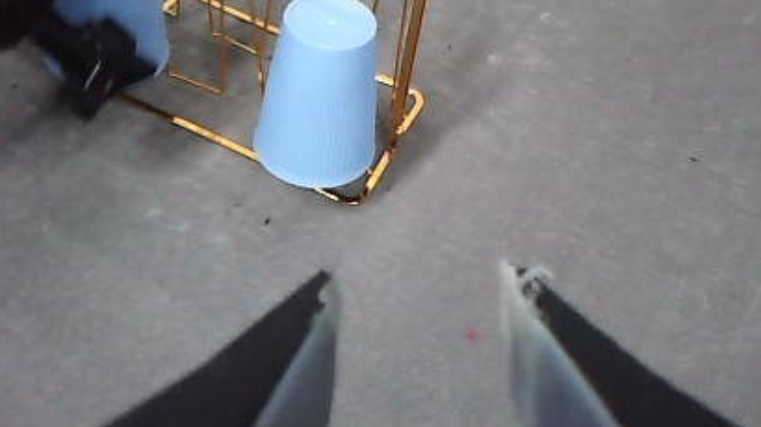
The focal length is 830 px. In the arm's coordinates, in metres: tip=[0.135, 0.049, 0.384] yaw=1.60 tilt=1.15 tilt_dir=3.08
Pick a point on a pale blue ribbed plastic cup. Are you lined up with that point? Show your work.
Pale blue ribbed plastic cup: pixel (316, 130)
Going straight down, the gripper lands: below the picture
Error right in the picture: about -0.018 m
Error up in the picture: about 0.292 m
Picture right, in the arm's axes = (cos(yaw), sin(yaw)) = (cos(1.60), sin(1.60)) = (-0.029, 1.000)
Picture up, in the arm's axes = (-sin(yaw), cos(yaw)) = (-1.000, -0.029)
Move = error right * picture right + error up * picture up = -0.018 * (-0.029, 1.000) + 0.292 * (-1.000, -0.029) = (-0.291, -0.026) m
Goal = tip + move = (0.135, 0.049) + (-0.291, -0.026) = (-0.156, 0.023) m
Length of the move = sqrt((-0.291)^2 + (-0.026)^2) = 0.292 m
Lined up (within 0.02 m)? 0.292 >= 0.02, so no
